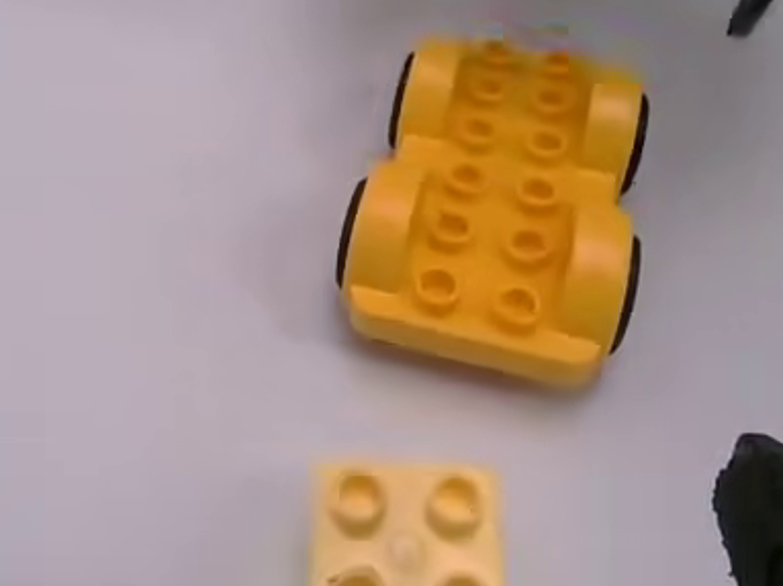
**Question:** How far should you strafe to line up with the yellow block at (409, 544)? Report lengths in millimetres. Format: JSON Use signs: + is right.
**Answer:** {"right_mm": 13}

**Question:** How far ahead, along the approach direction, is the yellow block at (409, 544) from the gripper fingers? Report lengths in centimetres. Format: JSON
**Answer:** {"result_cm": 2.1}

